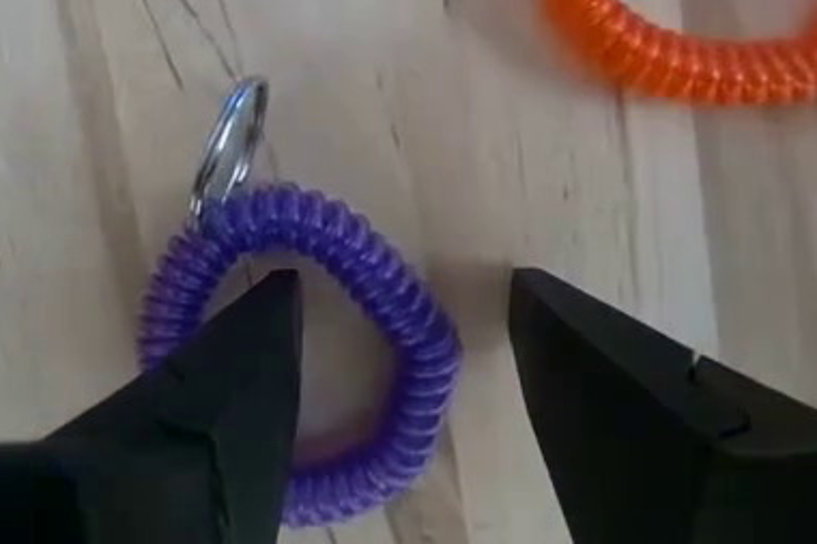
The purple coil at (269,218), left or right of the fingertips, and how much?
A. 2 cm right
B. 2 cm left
B. 2 cm left
